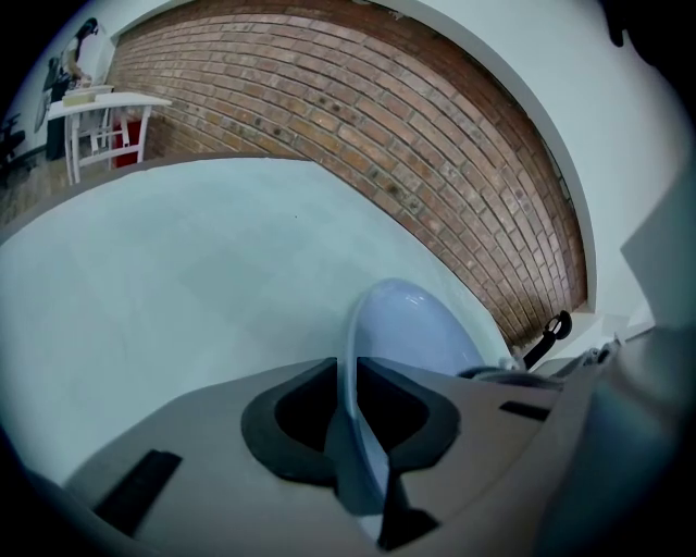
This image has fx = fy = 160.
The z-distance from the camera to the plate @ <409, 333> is 17.1 cm.
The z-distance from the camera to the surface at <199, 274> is 9.4 cm.
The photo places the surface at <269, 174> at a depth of 25.2 cm.
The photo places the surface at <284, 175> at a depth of 28.5 cm.
